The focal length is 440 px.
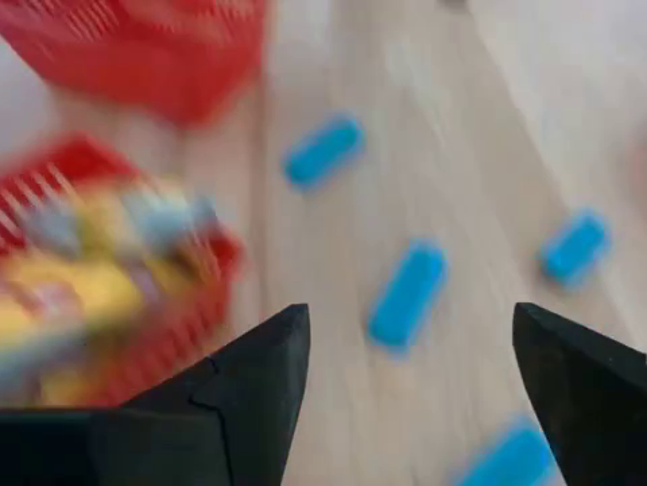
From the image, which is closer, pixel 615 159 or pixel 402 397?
pixel 402 397

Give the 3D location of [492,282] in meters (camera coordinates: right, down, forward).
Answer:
(0.094, 0.022, 0.235)

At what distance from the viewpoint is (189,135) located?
0.981ft

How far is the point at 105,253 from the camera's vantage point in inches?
6.68

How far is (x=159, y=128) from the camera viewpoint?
30.3 cm

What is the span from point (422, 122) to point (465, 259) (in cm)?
11.8

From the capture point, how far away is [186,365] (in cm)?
21.1

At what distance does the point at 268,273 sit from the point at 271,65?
0.19m

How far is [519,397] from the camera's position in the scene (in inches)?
7.85

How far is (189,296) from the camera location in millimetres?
171

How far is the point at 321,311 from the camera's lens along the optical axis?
22.7 cm

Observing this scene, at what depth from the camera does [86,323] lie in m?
0.15

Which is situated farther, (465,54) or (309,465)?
(465,54)

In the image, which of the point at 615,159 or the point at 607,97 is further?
the point at 607,97

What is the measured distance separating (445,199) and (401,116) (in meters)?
0.08

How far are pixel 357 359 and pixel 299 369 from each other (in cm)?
12.3

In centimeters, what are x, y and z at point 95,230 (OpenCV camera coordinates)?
(-8.4, -0.5, 17.2)

